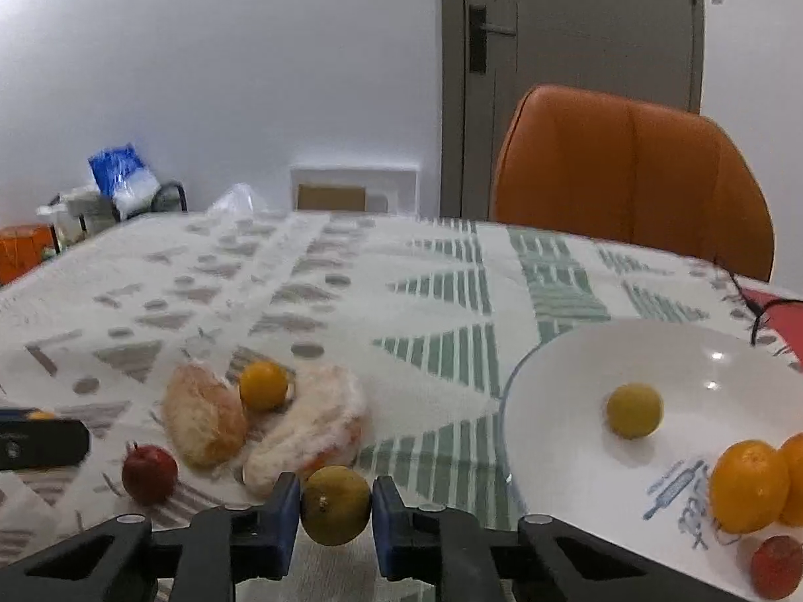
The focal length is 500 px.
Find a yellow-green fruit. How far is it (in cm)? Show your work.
Location: (334, 514)
Opposite edges: (335, 466), (335, 545)
Span in the image = 545 - 466 = 79 px
Actual span ≈ 2.2 cm
Distance = focal length · actual span / span in the image = 500 · 2.2 / 79 = 13.9 cm
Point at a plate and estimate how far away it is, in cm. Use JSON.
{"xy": [639, 496], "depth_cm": 17.7}
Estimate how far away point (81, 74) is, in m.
1.625
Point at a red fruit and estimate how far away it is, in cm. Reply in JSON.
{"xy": [151, 469], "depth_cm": 19.1}
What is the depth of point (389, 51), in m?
1.370
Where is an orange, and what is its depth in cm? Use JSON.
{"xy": [749, 478], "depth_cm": 13.9}
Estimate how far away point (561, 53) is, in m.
1.214
